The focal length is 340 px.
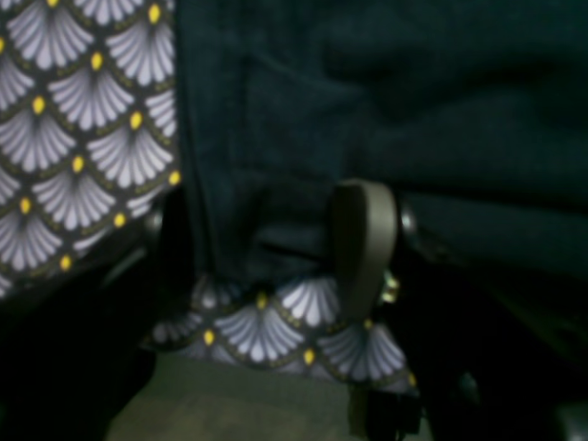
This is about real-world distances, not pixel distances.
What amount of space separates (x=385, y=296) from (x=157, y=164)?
3.68 inches

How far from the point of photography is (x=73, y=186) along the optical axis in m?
0.13

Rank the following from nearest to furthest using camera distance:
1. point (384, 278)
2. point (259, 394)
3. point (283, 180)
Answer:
point (384, 278), point (283, 180), point (259, 394)

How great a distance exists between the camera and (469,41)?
10.4cm

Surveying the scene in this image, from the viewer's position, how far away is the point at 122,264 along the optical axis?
0.07 metres

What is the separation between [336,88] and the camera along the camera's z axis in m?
0.11

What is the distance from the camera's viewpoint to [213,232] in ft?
0.35

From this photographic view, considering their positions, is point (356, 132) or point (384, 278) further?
point (356, 132)

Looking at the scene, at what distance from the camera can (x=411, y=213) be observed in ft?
0.29

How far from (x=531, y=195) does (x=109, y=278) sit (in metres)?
0.12

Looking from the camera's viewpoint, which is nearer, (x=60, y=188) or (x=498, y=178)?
(x=498, y=178)

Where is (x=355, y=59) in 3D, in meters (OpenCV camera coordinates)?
(0.019, -0.050, 0.106)

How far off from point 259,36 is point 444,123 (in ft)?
0.21

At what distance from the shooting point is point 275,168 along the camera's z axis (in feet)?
0.36

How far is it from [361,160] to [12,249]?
0.453ft

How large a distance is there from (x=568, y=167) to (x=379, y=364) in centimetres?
8.6

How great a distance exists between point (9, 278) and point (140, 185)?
6.5 cm

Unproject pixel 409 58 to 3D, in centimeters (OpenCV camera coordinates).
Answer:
(3.5, -4.9, 10.6)

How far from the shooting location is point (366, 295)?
9.0cm

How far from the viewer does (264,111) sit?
0.11 meters

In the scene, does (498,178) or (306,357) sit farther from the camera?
(306,357)

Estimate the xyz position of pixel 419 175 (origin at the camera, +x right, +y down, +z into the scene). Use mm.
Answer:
(38, -14, 107)

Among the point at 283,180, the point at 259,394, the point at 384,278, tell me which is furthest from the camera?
the point at 259,394
